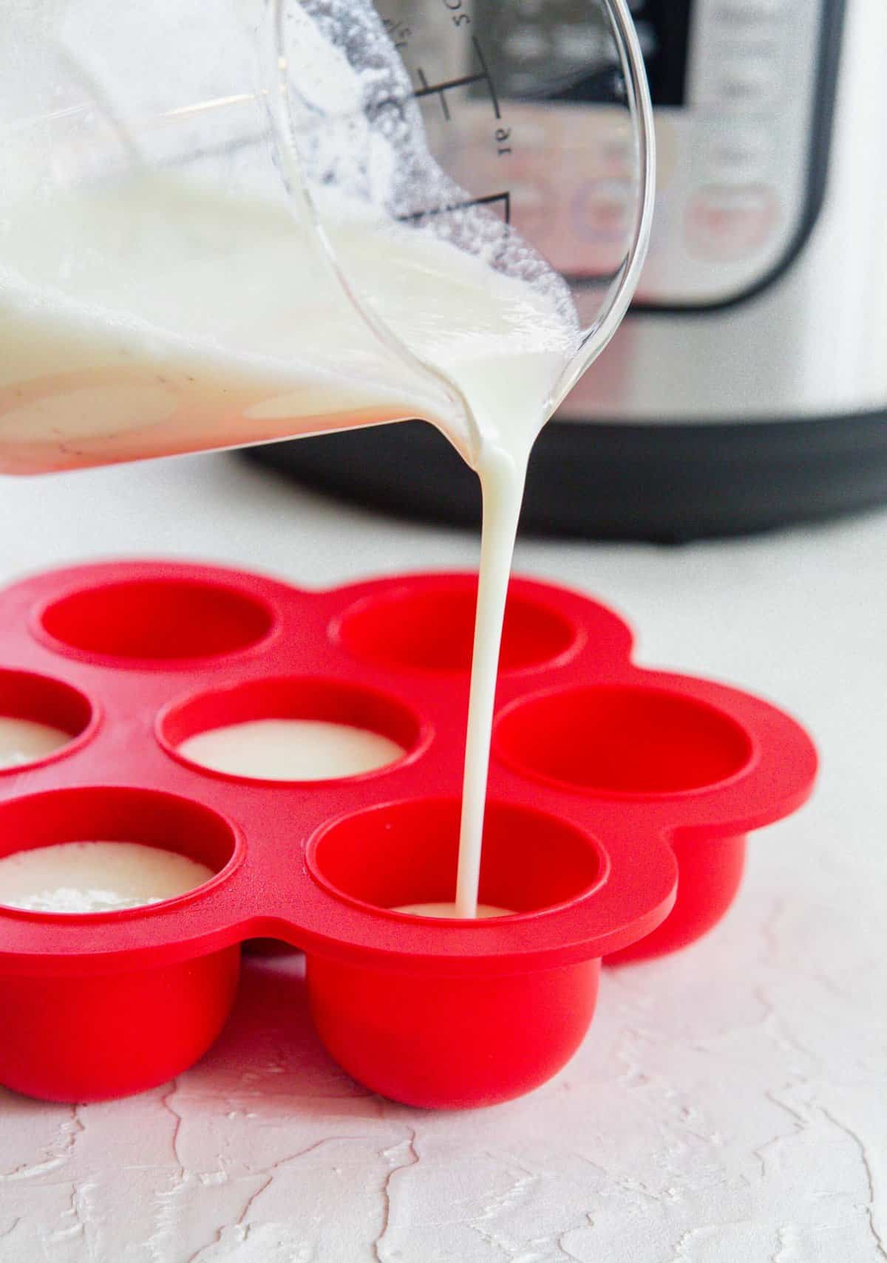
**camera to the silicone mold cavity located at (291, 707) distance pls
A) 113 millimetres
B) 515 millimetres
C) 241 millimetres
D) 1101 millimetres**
B)

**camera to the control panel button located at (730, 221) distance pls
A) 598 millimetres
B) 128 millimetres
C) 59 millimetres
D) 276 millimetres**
A)

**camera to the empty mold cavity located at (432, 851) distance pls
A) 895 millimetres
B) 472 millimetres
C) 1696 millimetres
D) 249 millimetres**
B)

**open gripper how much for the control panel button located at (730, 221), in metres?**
0.023 metres

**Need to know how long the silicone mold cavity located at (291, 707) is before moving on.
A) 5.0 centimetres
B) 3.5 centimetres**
A)

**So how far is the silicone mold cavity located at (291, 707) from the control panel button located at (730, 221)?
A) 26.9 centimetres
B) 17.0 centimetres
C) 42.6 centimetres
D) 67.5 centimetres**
B)

